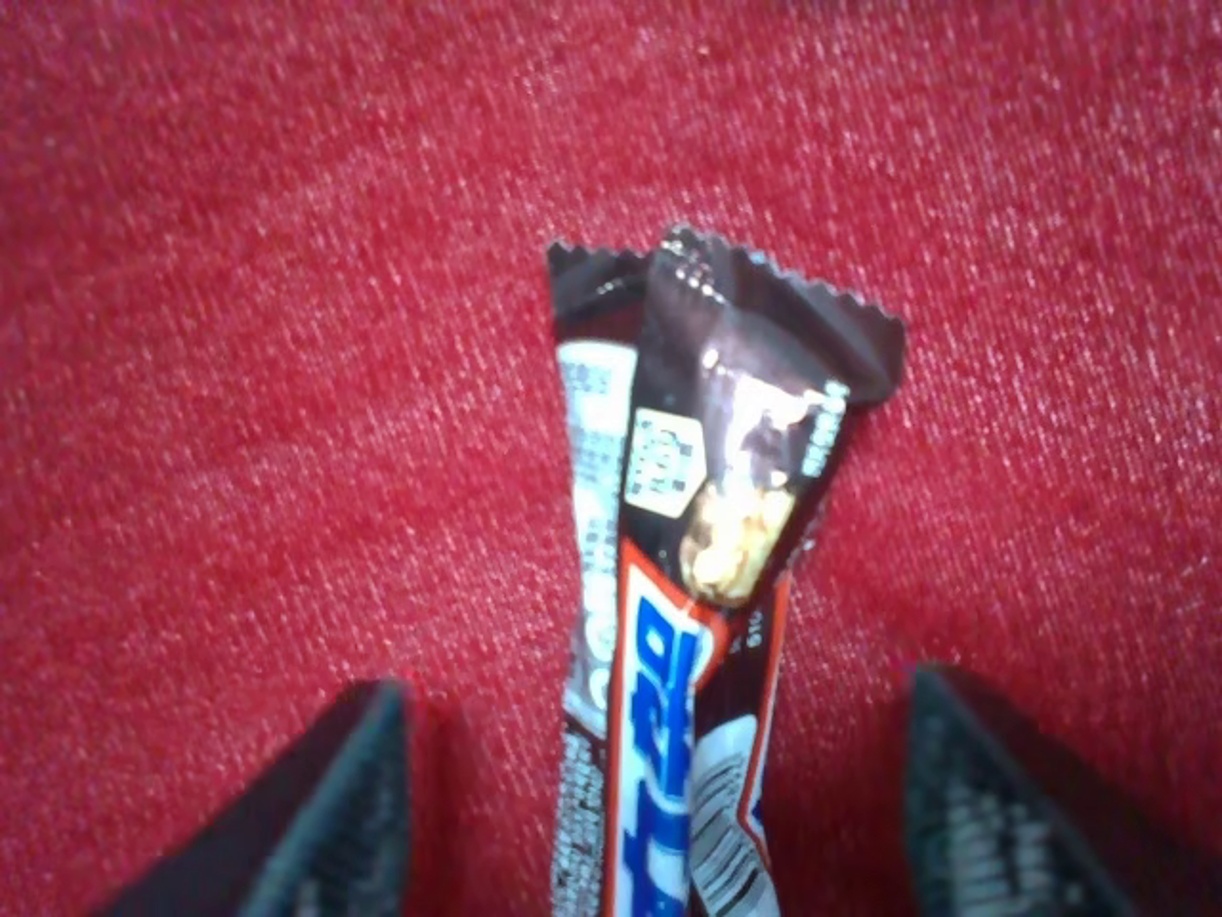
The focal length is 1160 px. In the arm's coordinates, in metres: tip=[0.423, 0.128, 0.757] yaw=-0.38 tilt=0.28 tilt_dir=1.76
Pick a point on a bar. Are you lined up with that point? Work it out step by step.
Bar: pixel (699, 633)
Spot straight below the gripper: (639, 748)
Offset right in the picture ≈ 0.006 m
Offset up in the picture ≈ 0.014 m
Picture right, in the arm's axes = (cos(yaw), sin(yaw)) = (cos(-0.38), sin(-0.38)) = (0.929, -0.371)
Picture up, in the arm's axes = (-sin(yaw), cos(yaw)) = (0.371, 0.929)
Move = offset right × picture right + offset up × picture up = 0.006 × (0.929, -0.371) + 0.014 × (0.371, 0.929) = (0.011, 0.011) m
Target = tip + move = (0.423, 0.128) + (0.011, 0.011) = (0.434, 0.139) m
Length of the move = √(0.011² + 0.011²) = 0.016 m
Lined up (within 0.02 m)? 0.016 < 0.02, so yes
